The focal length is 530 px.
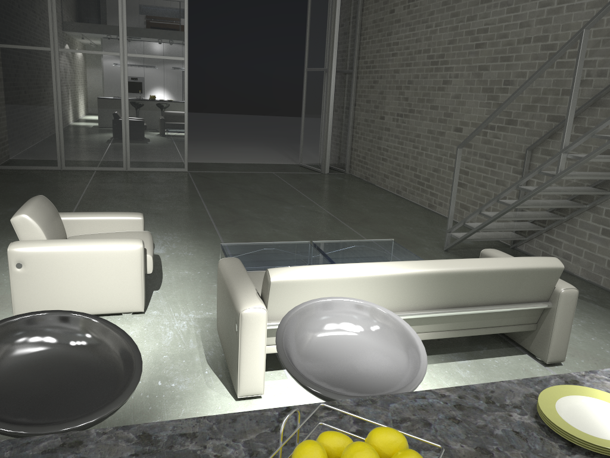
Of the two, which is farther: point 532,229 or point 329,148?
point 329,148

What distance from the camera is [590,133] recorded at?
381 cm

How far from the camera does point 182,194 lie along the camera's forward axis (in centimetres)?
783

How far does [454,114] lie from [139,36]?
5528mm

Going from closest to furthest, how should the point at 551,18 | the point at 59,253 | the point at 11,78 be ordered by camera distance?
the point at 59,253 → the point at 551,18 → the point at 11,78

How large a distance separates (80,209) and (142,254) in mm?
3461

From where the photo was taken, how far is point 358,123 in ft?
33.9

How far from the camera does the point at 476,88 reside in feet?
21.8

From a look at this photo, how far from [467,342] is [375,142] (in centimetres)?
643

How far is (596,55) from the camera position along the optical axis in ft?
16.0

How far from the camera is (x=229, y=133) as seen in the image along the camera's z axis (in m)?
18.2

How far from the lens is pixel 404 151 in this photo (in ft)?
27.9

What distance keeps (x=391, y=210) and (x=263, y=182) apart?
8.70ft

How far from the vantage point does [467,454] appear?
0.95 meters

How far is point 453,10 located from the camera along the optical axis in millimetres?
7103

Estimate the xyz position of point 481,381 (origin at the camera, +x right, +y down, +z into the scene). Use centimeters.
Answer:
(104, 90, 311)

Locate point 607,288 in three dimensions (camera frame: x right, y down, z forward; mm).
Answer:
(2746, 537, 4789)

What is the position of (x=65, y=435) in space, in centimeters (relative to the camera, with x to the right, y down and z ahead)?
(-42, 37, 93)

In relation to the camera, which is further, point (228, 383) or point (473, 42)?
point (473, 42)

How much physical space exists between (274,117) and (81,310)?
28.0m

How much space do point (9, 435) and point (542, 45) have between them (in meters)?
5.87

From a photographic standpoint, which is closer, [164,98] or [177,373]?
[177,373]

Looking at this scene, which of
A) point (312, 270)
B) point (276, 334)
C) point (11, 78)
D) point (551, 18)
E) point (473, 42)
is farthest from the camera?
point (11, 78)
